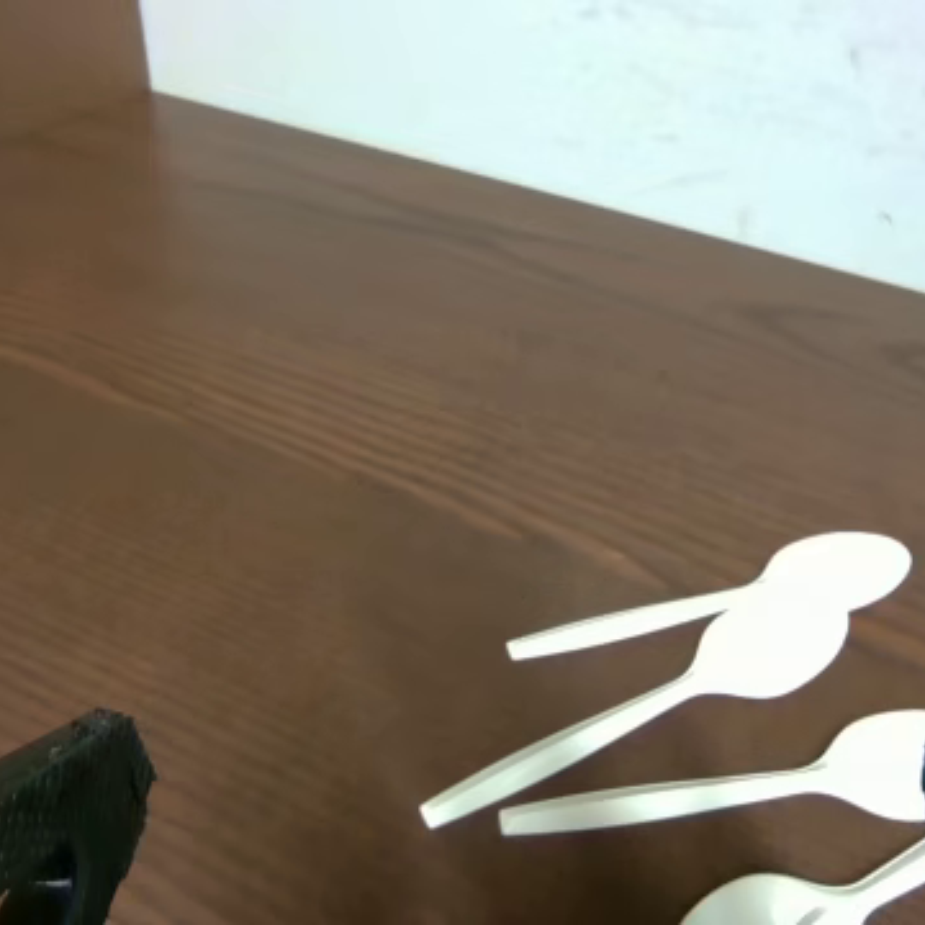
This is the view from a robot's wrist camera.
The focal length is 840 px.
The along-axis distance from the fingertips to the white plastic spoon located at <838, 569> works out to 21.1 centimeters.
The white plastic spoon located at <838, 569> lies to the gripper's right.
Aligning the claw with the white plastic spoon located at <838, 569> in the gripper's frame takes 12.6 centimeters right and 11.3 centimeters down.
